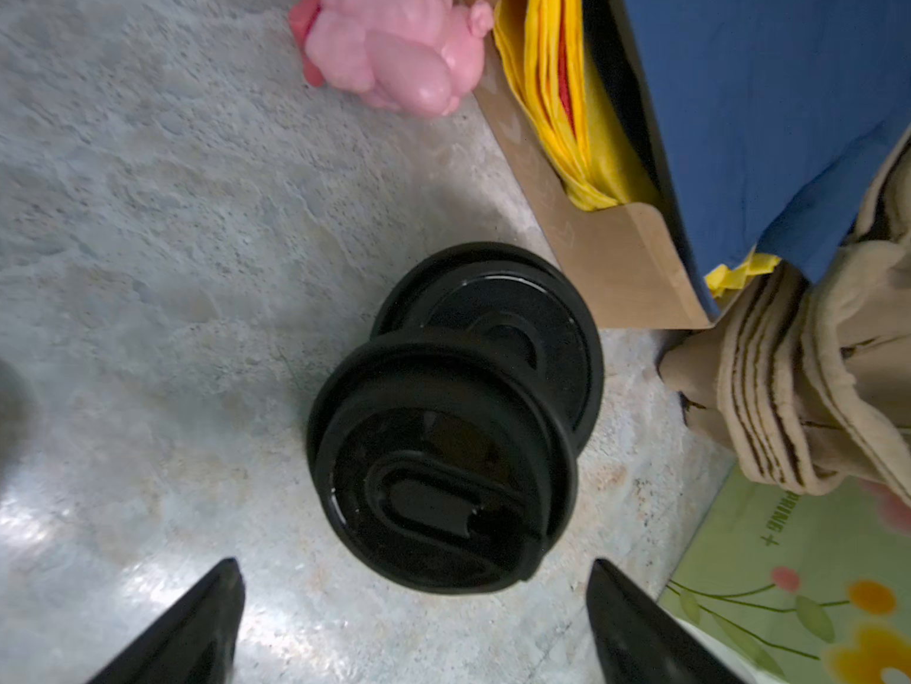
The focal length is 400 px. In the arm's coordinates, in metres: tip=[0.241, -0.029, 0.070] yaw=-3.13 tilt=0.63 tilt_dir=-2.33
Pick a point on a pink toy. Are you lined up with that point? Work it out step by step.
Pink toy: pixel (386, 39)
Going straight down, the gripper lands at: (361, 521)
Offset right in the picture ≈ 0.007 m
Offset up in the picture ≈ 0.135 m
Picture right, in the arm's axes = (cos(yaw), sin(yaw)) = (cos(-3.13), sin(-3.13)) = (-1.000, -0.012)
Picture up, in the arm's axes = (-sin(yaw), cos(yaw)) = (0.012, -1.000)
Move = offset right × picture right + offset up × picture up = 0.007 × (-1.000, -0.012) + 0.135 × (0.012, -1.000) = (-0.005, -0.135) m
Target = tip + move = (0.241, -0.029) + (-0.005, -0.135) = (0.236, -0.164) m
Distance to move = √((-0.005)² + (-0.135)²) = 0.135 m
Lined up (within 0.02 m)? 0.135 ≥ 0.02, so no
